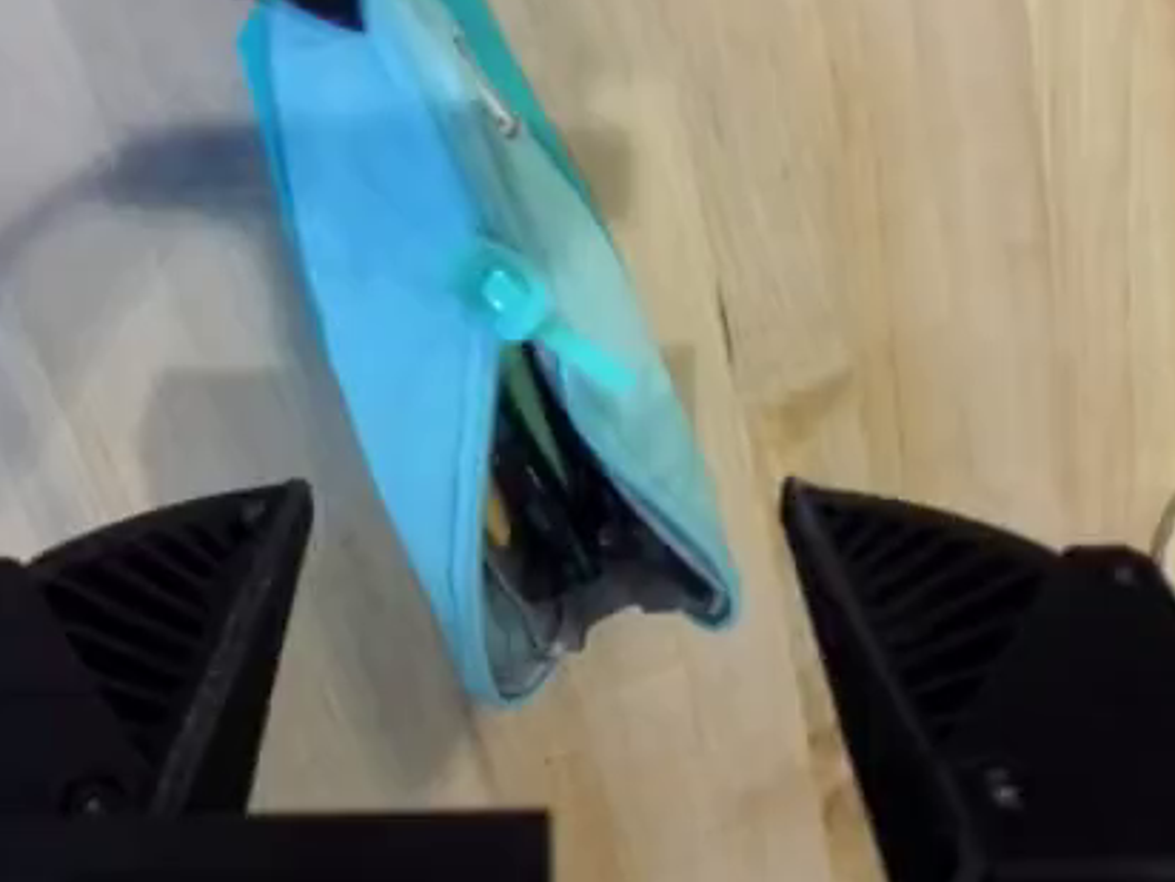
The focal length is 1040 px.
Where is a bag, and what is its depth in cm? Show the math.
Position in the image: (526, 432)
Endpoints: (360, 32), (598, 616)
Size in the image = sqrt((598 - 360)^2 + (616 - 32)^2) = 631 px
Physical size ≈ 19.6 cm
Distance from the camera = focal length * physical size / size in the image = 1040 * 19.6 / 631 = 32.3 cm
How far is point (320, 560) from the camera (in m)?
0.373
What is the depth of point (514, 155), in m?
0.284
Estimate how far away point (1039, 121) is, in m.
0.393
